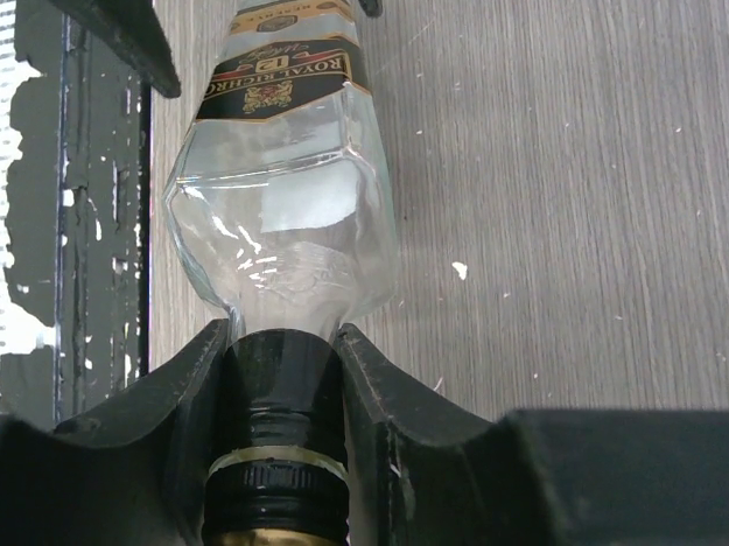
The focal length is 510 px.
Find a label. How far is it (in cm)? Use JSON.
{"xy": [291, 72], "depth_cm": 17.3}
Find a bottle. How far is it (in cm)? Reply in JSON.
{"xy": [277, 189], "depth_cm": 14.6}
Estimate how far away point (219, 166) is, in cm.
15.1
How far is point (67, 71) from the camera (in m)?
0.352
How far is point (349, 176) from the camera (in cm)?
14.5
